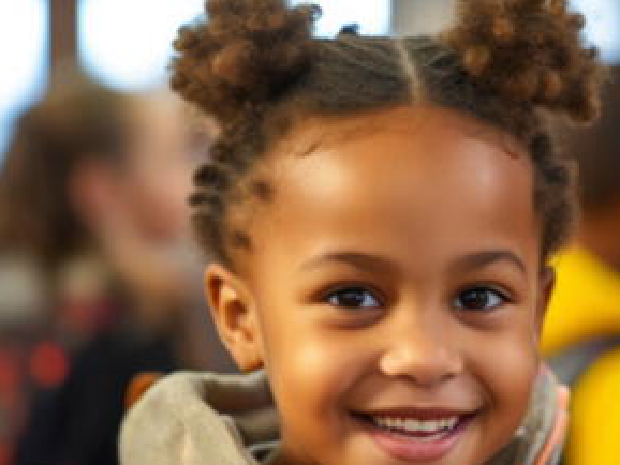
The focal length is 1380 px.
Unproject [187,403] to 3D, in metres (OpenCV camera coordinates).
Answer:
(-0.09, 0.13, 1.01)

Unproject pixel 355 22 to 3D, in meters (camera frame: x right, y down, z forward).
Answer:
(0.03, -0.16, 1.05)

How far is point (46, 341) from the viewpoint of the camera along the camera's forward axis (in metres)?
2.46

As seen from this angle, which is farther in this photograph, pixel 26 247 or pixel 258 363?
pixel 26 247

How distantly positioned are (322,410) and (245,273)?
12 centimetres

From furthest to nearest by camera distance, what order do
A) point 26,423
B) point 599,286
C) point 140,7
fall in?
1. point 140,7
2. point 26,423
3. point 599,286

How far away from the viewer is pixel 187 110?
1.04 metres

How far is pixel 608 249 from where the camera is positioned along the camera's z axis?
193cm

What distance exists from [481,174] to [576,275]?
97 centimetres

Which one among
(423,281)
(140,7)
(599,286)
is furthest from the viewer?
(140,7)

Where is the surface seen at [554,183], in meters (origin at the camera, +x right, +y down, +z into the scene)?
(0.18, -0.04, 1.01)

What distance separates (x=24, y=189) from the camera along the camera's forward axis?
260 cm

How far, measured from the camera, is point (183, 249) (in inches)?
116

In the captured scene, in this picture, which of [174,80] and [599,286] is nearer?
[174,80]

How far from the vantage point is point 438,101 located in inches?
37.3

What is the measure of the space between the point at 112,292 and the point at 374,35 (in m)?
1.57

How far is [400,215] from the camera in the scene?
910 millimetres

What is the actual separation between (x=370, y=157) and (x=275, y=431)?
267mm

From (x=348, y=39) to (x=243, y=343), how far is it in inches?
9.2

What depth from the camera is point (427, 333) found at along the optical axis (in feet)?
2.98

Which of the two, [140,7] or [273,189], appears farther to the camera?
[140,7]

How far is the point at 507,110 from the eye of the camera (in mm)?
968

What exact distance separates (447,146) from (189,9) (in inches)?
9.1
